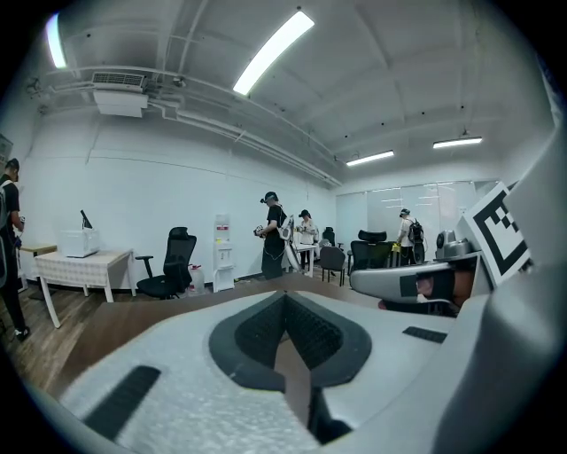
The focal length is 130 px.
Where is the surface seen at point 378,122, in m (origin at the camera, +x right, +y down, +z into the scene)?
(2.333, -2.511, 2.414)

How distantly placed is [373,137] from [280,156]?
246.4 centimetres

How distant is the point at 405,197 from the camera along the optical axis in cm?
301.0

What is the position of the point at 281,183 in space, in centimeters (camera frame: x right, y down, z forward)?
(-6.6, -102.9, 330.3)

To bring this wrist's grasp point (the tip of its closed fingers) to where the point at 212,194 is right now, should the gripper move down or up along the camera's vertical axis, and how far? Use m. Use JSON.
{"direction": "up", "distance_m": 0.591}

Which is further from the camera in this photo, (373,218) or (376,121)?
(373,218)

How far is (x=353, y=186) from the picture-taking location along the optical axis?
4.221 meters

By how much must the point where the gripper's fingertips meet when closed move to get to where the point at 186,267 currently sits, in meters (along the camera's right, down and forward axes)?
(-1.197, 0.469, 1.280)

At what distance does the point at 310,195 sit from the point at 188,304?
400.6cm

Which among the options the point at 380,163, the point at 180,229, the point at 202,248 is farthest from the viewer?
the point at 380,163

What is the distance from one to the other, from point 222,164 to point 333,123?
9.296ft

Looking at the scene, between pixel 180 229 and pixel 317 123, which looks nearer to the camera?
pixel 180 229

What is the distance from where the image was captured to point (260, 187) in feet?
9.448

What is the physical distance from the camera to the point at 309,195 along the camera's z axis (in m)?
4.045

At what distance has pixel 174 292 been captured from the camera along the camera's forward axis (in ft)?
3.685

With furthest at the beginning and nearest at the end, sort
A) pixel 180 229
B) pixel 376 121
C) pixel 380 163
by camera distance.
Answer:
pixel 380 163, pixel 376 121, pixel 180 229

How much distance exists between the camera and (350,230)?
4270 millimetres

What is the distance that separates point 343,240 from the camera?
4435 mm

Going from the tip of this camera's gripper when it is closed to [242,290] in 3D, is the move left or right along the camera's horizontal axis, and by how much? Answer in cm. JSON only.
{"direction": "left", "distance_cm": 24.1}

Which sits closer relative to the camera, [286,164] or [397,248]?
[397,248]

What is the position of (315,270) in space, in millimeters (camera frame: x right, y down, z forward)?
(810, 1152, 3255)

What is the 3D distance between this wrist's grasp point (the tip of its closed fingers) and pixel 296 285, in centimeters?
76.5

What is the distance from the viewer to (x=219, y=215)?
214.5 centimetres

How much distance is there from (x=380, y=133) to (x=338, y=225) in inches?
123.64

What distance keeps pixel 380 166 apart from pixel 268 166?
3475mm

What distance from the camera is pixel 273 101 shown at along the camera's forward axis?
2.247 meters

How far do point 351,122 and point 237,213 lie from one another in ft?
11.325
